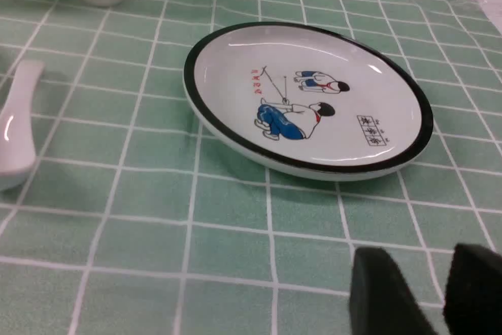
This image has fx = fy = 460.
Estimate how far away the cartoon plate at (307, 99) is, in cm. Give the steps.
Physical span ≈ 18.8 cm
Edges: (185, 61), (428, 142)
Span in the image = √((428 − 185)² + (142 − 61)²) = 256 px
Distance from the camera = focal length × physical span / span in the image = 460 × 18.8 / 256 = 33.8 cm
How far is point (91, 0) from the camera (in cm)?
43.1
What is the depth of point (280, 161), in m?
0.293
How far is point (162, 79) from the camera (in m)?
0.370
